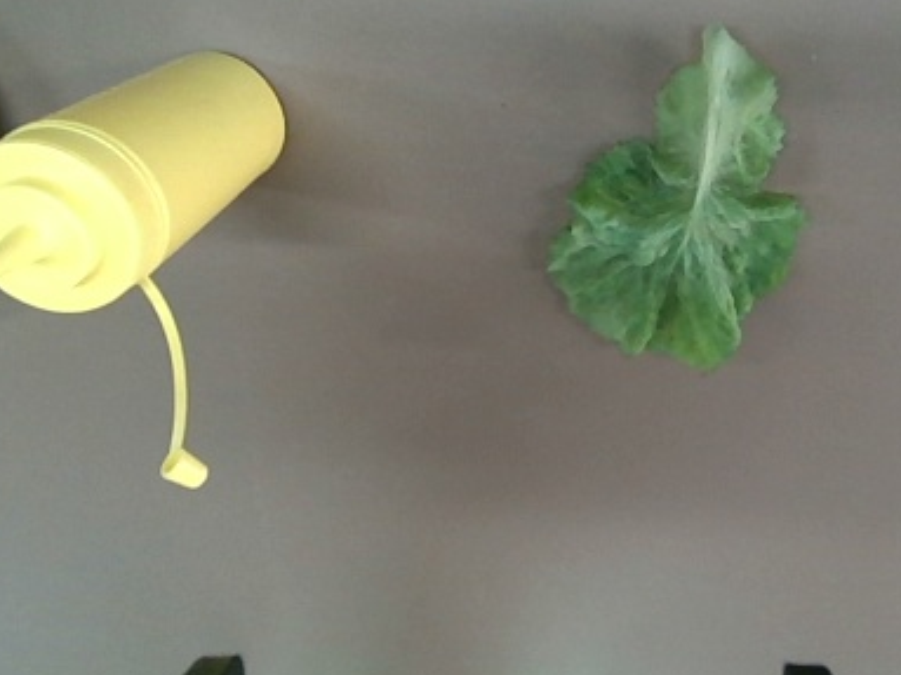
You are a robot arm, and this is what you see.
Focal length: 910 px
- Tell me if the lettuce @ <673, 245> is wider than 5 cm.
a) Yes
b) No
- a
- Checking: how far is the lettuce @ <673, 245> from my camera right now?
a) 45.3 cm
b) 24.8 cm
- a
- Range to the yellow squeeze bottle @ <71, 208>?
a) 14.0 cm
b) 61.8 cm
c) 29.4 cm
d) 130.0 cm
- c
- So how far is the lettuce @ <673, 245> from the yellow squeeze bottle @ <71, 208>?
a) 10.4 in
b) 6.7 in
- a
